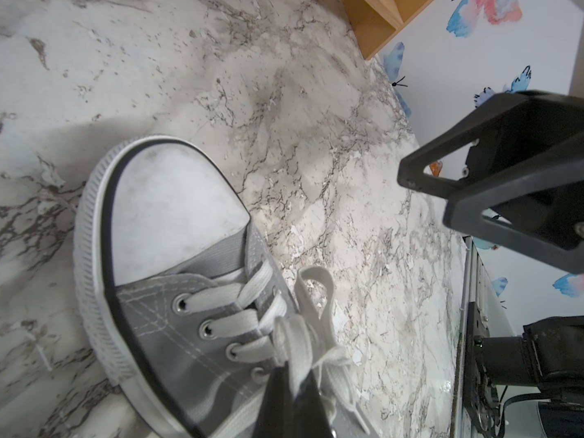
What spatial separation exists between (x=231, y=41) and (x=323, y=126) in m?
0.123

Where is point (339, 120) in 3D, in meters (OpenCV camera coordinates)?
(0.060, -0.115, 0.350)

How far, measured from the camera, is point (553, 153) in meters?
0.124

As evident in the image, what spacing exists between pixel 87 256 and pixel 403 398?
0.978 feet

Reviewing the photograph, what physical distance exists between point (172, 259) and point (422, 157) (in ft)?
0.465

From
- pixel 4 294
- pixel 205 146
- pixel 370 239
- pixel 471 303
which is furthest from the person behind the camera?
pixel 471 303

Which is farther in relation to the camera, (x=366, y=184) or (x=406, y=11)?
(x=406, y=11)

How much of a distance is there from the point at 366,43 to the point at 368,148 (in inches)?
8.28

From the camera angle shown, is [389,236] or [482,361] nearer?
[389,236]

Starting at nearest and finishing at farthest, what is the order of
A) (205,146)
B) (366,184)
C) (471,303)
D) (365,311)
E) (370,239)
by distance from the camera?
1. (205,146)
2. (365,311)
3. (370,239)
4. (366,184)
5. (471,303)

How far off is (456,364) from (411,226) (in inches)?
7.54

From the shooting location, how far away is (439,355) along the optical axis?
360 mm

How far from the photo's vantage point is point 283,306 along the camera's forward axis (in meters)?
0.133

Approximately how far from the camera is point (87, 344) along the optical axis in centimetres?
11.5

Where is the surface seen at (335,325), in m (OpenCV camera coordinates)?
(0.037, 0.085, 0.233)

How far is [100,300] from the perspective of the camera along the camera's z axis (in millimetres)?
102

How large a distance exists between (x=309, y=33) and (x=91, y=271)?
1.217 ft

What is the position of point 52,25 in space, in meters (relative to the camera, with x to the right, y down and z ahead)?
(-0.124, -0.094, 0.143)

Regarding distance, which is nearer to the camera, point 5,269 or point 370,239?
point 5,269

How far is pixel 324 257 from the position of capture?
248 mm

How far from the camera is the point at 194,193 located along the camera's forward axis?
12.4cm

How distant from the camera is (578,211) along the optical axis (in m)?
0.131

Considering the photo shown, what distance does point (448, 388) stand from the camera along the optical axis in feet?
1.153
